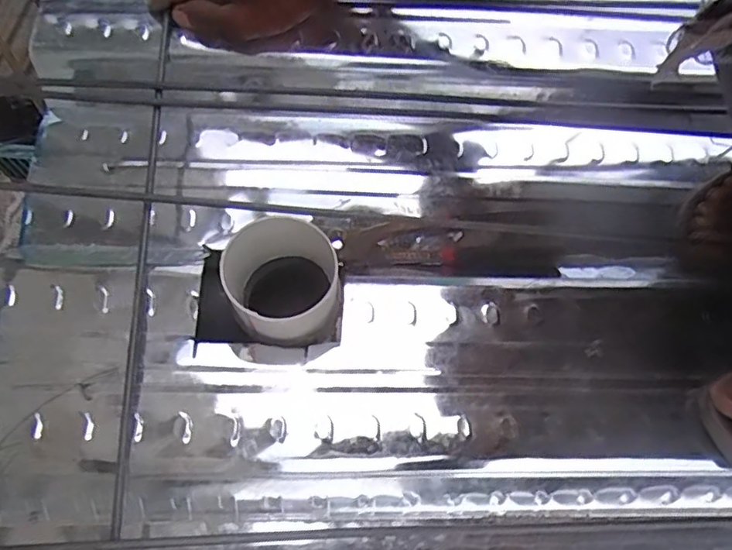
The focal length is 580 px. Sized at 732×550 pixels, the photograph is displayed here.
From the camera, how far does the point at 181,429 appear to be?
16.84 inches

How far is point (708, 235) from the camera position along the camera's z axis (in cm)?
54.0

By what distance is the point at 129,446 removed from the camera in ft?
1.374

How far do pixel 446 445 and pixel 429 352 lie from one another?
0.074 meters

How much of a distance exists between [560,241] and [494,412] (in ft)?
0.644

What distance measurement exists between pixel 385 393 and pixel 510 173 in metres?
0.265

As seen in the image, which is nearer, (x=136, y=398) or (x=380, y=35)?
(x=136, y=398)

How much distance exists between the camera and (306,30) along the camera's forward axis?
21.26 inches

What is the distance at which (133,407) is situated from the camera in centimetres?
43.5

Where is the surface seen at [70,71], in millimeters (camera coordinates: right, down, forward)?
(-275, -189, 537)

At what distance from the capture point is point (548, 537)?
1.501 ft

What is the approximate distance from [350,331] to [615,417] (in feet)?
0.738

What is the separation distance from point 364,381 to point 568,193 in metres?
0.284

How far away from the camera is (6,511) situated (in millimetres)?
420

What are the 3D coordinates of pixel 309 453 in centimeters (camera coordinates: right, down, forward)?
(-4.2, 13.4, 43.4)

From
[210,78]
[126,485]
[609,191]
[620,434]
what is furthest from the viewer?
[609,191]

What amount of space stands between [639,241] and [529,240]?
10.9 cm

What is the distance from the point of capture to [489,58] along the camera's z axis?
557 millimetres

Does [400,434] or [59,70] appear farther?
[59,70]

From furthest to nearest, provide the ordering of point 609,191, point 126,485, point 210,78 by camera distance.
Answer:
point 609,191
point 210,78
point 126,485

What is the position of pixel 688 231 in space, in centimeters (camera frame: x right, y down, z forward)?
(30.8, -4.2, 55.3)

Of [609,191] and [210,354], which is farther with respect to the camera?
[609,191]

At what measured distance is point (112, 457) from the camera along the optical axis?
42.5 cm
